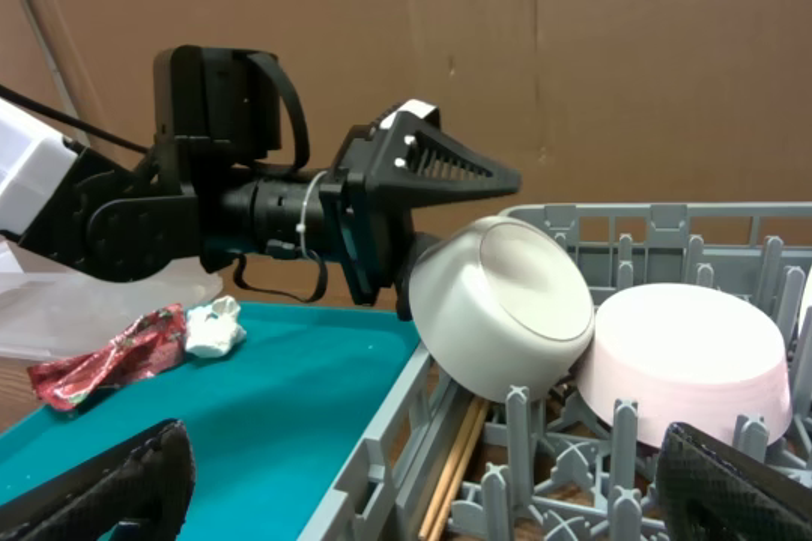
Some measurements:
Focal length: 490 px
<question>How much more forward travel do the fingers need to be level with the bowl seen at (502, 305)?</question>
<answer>Still 0.162 m.</answer>
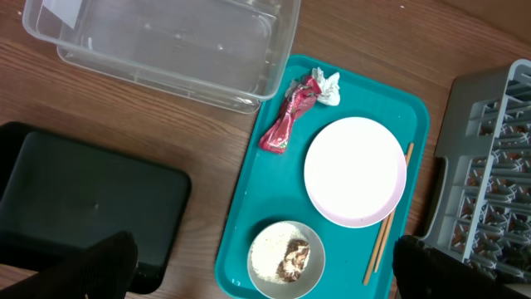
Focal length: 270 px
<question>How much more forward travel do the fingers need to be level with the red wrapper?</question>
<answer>Still 0.343 m.</answer>
